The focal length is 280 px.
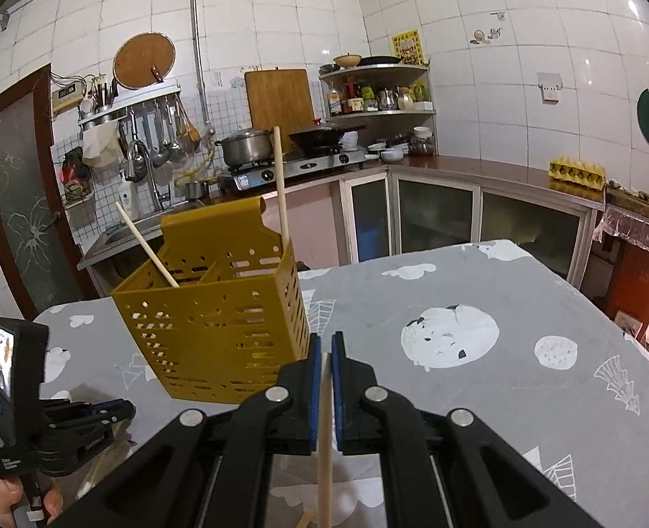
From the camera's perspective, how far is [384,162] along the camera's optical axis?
1.497m

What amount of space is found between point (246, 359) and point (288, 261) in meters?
0.085

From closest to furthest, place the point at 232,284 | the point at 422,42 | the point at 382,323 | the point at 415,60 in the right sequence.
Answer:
the point at 232,284 → the point at 382,323 → the point at 422,42 → the point at 415,60

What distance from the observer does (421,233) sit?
4.733ft

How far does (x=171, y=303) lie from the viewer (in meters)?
0.181

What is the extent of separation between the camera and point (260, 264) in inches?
9.84

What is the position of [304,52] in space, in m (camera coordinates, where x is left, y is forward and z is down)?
(0.138, 1.487, -1.442)

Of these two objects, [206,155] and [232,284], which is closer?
[232,284]

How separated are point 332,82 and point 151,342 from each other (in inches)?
77.22

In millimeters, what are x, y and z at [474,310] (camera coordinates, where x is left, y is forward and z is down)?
(-179, 294, 55)

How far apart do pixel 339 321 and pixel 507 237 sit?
3.498 feet

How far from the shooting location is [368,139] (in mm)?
1927

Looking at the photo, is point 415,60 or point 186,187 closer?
point 186,187

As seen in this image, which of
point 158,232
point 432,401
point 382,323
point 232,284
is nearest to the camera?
point 232,284

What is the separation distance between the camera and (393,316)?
12.28 inches

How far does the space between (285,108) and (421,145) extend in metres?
0.917

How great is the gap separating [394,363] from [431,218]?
1.241m

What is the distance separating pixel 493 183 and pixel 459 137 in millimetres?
775

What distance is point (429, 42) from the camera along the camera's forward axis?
1323mm

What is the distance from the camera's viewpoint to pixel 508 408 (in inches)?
6.83

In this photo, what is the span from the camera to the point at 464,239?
3.943 feet

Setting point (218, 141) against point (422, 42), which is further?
point (422, 42)

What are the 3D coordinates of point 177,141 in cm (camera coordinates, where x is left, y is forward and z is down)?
(78.8, 123.3, -65.5)
